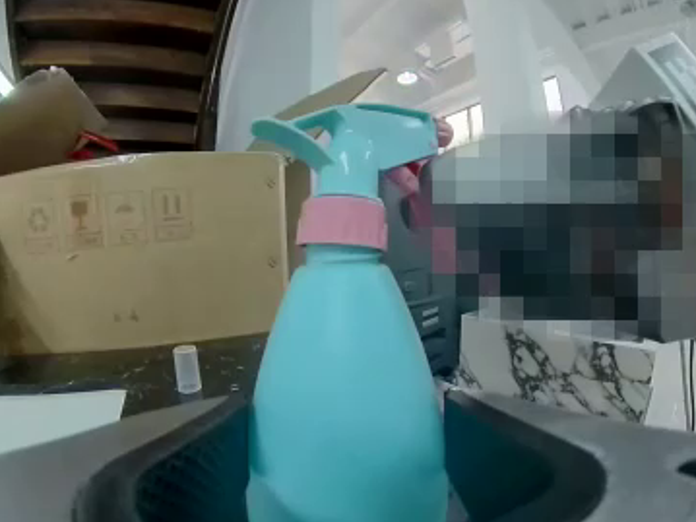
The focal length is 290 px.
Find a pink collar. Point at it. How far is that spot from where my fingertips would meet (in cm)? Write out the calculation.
Where the fingertips would meet: pixel (359, 391), depth ~ 11.0 cm
Pink collar: pixel (342, 220), depth ~ 8.1 cm
Ahead = object depth - fingertip depth = 8.1 - 11.0 = -2.9 cm
Right of the fingertips ~ -0.7 cm
Down from the fingertips ~ -6.4 cm
Total distance = sqrt(ahead**2 + right**2 + down**2) = sqrt((-2.9)**2 + (-0.7)**2 + (-6.4)**2) = 7.1 cm
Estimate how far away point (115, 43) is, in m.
1.21
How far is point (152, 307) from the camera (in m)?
0.37
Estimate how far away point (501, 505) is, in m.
0.06
